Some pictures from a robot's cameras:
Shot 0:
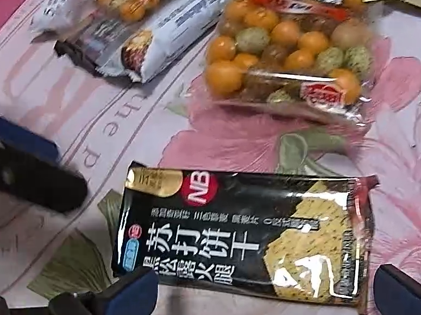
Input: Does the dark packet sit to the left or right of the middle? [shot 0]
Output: Right
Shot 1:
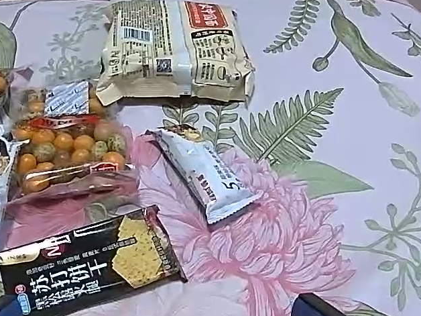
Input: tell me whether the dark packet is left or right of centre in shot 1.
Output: Left
